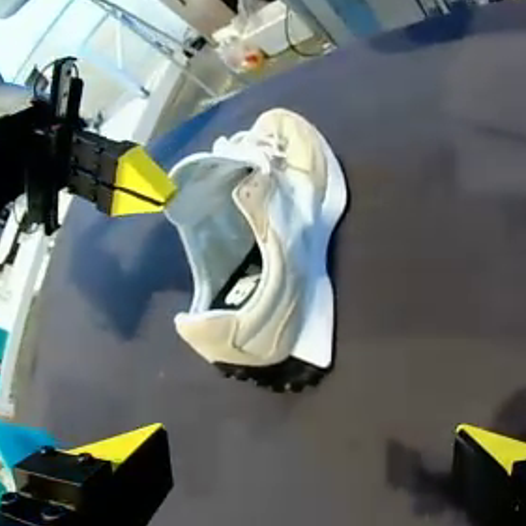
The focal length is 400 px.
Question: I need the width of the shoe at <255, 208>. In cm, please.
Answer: 12.8 cm

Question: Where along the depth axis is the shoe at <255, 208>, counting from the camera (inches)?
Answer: 11.4 in

